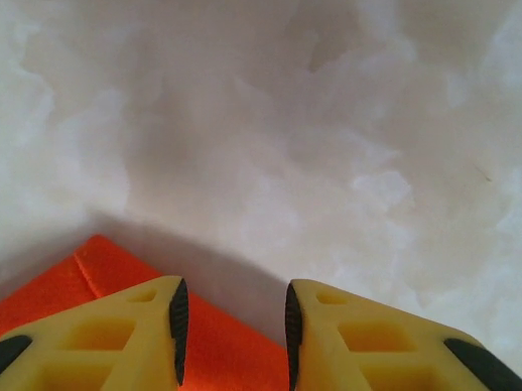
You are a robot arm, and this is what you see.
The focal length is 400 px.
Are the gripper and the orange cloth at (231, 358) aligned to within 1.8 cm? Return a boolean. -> False
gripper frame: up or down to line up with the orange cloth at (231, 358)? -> Down
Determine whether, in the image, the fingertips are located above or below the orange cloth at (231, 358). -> Above
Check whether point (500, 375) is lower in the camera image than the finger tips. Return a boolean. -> True
